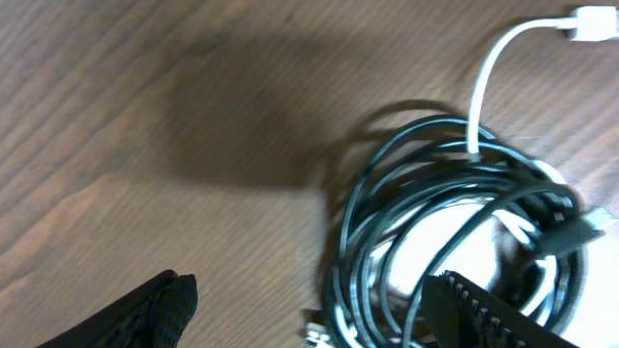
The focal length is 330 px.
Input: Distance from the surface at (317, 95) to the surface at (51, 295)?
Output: 201 millimetres
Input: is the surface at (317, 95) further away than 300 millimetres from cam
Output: No
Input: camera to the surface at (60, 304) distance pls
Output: 202 millimetres
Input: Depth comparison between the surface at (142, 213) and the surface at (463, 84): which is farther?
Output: The surface at (142, 213)
